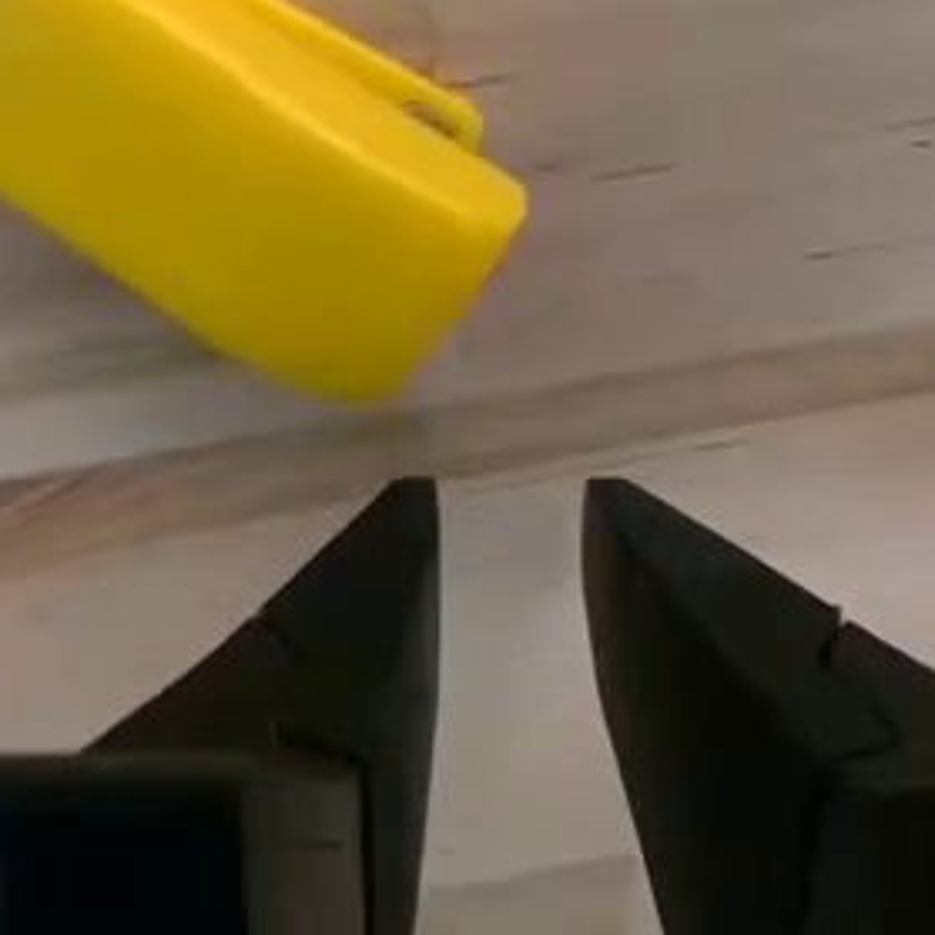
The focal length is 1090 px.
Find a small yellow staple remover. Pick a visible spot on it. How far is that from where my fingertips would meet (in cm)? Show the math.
Where the fingertips would meet: at (510, 531), depth ≈ 11.0 cm
Small yellow staple remover: at (222, 152), depth ≈ 6.7 cm
Ahead = object depth - fingertip depth = 6.7 - 11.0 = -4.3 cm
Right of the fingertips ≈ -2.2 cm
Down from the fingertips ≈ -3.1 cm
Total distance = √(ahead² + right² + down²) = √((-4.3)² + (-2.2)² + (-3.1)²) = 5.7 cm
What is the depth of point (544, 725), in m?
0.145
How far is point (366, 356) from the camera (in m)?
0.074
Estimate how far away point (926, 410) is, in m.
0.118
